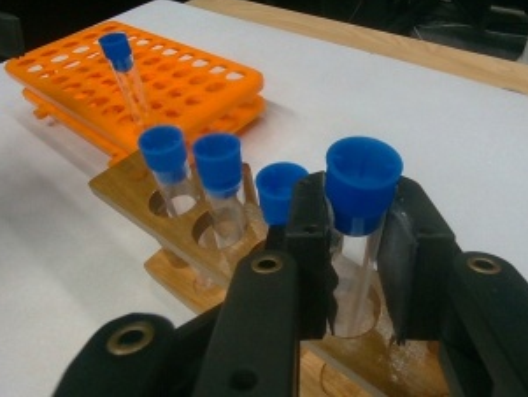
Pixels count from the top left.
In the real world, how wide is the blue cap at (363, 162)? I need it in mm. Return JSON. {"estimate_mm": 14}
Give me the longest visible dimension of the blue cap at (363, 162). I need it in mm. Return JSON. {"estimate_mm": 20}
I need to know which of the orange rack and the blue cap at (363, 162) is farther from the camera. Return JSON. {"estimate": "orange rack"}
